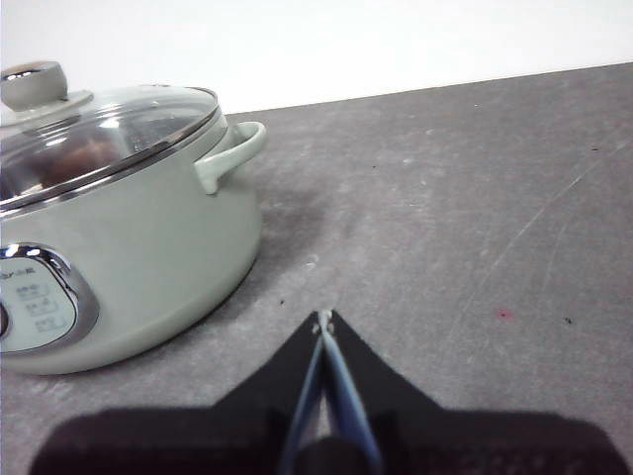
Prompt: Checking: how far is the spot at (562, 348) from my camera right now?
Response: Roughly 26cm.

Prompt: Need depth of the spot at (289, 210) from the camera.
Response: Roughly 48cm from the viewpoint.

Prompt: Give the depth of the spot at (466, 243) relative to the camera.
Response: Around 36cm.

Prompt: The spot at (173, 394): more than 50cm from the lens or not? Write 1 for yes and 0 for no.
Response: 0

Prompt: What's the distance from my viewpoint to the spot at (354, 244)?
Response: Estimated at 39cm.

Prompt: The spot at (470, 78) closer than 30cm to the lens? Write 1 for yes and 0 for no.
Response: 0

